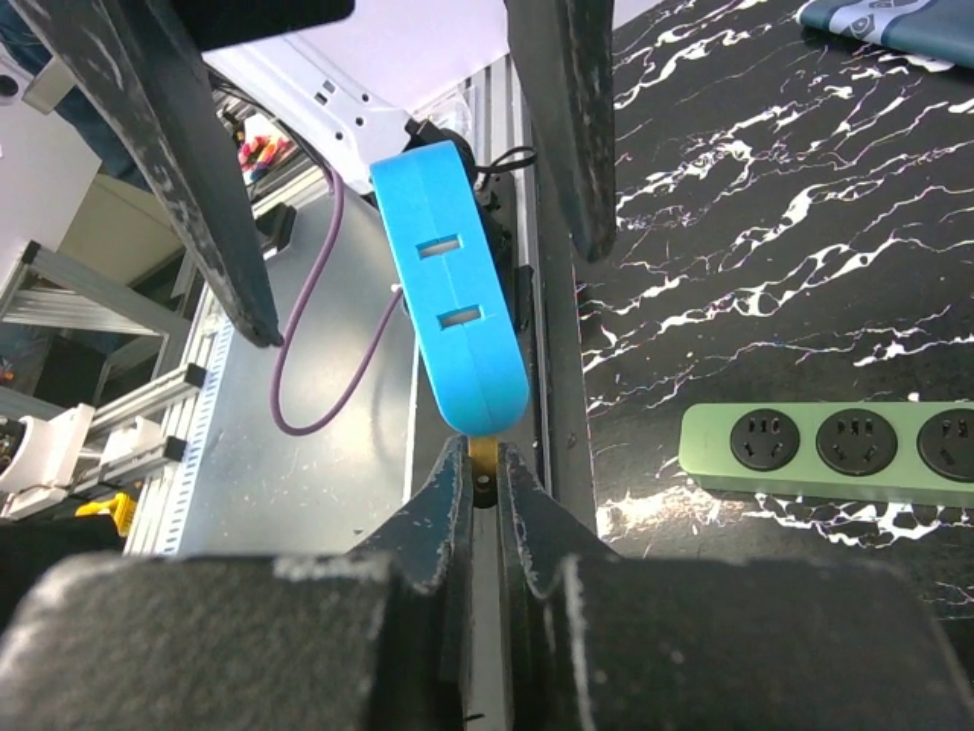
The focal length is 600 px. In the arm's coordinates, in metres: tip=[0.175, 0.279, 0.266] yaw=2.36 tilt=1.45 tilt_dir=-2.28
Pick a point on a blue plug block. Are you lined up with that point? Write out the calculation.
Blue plug block: at (451, 288)
Going straight down, the gripper lands at: (728, 611)
Error right in the picture ≈ 0.026 m (measured in the arm's xy plane; from this camera angle, the point appears left of the landing spot)
Error up in the picture ≈ 0.003 m
Picture right, in the arm's axes = (cos(yaw), sin(yaw)) = (cos(2.36), sin(2.36)) = (-0.710, 0.704)
Picture up, in the arm's axes = (-sin(yaw), cos(yaw)) = (-0.704, -0.710)
Move = error right × picture right + error up × picture up = 0.026 × (-0.710, 0.704) + 0.003 × (-0.704, -0.710) = (-0.021, 0.016) m
Goal = tip + move = (0.175, 0.279) + (-0.021, 0.016) = (0.154, 0.295) m
Length of the move = √((-0.021)² + 0.016²) = 0.026 m
Lined up (within 0.02 m)? 0.026 ≥ 0.02, so no
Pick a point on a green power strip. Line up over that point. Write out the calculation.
Green power strip: at (708, 460)
Going straight down, the gripper lands at: (728, 611)
Error right in the picture ≈ 0.011 m (measured in the arm's xy plane; from this camera angle, the point appears left of the landing spot)
Error up in the picture ≈ 0.078 m
Picture right, in the arm's axes = (cos(yaw), sin(yaw)) = (cos(2.36), sin(2.36)) = (-0.710, 0.704)
Picture up, in the arm's axes = (-sin(yaw), cos(yaw)) = (-0.704, -0.710)
Move = error right × picture right + error up × picture up = 0.011 × (-0.710, 0.704) + 0.078 × (-0.704, -0.710) = (-0.063, -0.048) m
Goal = tip + move = (0.175, 0.279) + (-0.063, -0.048) = (0.112, 0.231) m
Length of the move = √((-0.063)² + (-0.048)²) = 0.079 m
Lined up before moving (within 0.02 m)? 0.079 ≥ 0.02, so no
